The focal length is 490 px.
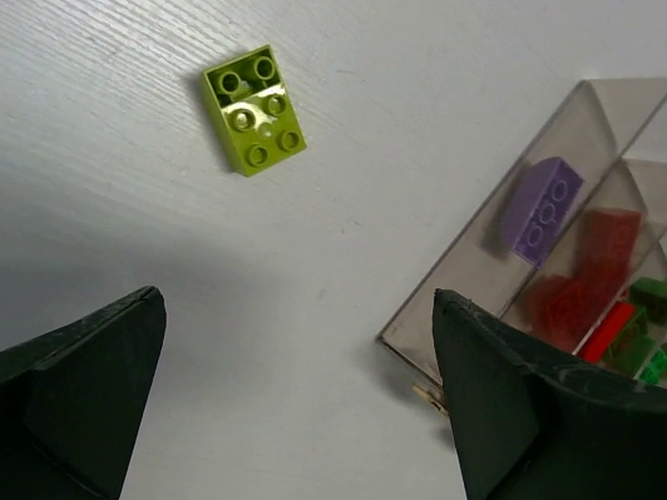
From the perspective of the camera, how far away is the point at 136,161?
0.206m

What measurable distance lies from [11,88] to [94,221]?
0.059m

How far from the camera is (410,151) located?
0.276 metres

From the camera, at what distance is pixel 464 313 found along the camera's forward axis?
0.120m

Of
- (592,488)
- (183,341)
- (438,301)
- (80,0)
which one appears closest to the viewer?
(592,488)

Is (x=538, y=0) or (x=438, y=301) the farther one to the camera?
(x=538, y=0)

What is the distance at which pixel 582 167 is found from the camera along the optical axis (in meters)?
0.347

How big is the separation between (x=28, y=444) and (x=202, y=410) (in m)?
0.185

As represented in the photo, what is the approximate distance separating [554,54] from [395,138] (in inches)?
5.07

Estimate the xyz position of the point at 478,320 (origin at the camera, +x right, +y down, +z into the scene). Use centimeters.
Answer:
(3.3, 1.6, 11.5)

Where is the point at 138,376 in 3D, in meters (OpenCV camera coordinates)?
(-0.051, 0.033, 0.128)

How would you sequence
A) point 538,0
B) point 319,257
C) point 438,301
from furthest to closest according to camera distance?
1. point 538,0
2. point 319,257
3. point 438,301

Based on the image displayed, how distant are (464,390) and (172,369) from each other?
0.167 metres

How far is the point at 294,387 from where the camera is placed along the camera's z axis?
28.1 cm

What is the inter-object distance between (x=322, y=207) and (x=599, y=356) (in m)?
0.250

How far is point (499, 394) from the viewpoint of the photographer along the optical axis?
0.096m

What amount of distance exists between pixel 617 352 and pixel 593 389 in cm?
34.8

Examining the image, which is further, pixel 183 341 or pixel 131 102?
pixel 183 341

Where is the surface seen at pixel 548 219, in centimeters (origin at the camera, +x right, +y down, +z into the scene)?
(13.4, -1.9, 31.1)

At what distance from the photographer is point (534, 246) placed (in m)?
0.312

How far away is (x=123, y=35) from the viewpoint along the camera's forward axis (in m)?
0.191

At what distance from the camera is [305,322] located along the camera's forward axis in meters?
0.272

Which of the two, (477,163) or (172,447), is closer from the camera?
(172,447)
